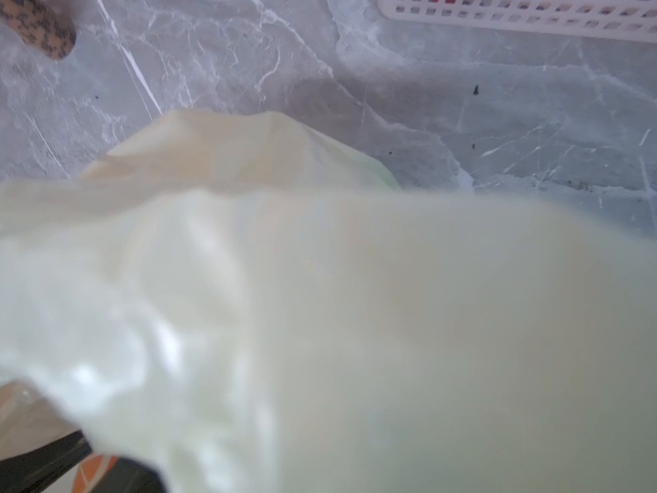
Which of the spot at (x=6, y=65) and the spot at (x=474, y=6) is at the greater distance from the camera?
The spot at (x=6, y=65), it's more distant.
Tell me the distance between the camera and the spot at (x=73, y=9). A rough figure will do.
Estimated at 296 millimeters.
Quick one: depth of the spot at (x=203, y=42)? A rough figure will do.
It's about 274 millimeters away.
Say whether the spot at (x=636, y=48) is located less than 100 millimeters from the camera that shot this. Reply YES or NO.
NO
